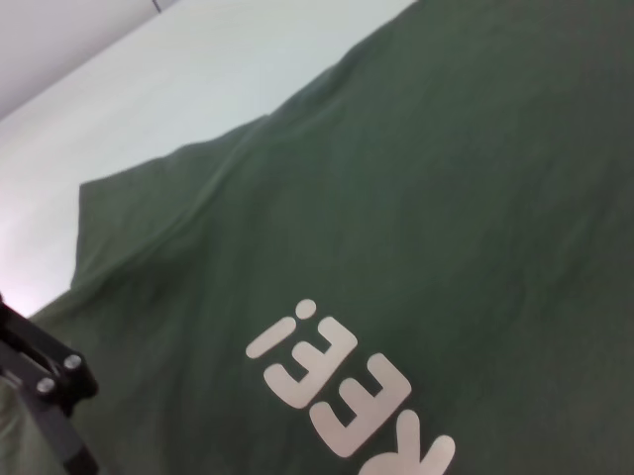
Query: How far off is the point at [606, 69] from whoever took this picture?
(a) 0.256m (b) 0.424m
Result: (b)
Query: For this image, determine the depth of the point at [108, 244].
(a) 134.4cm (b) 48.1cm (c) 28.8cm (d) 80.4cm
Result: (b)
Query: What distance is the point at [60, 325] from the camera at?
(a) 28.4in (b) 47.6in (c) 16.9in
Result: (c)
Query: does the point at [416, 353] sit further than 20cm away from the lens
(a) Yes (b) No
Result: (a)
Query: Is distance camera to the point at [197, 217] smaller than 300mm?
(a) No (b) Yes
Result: (a)
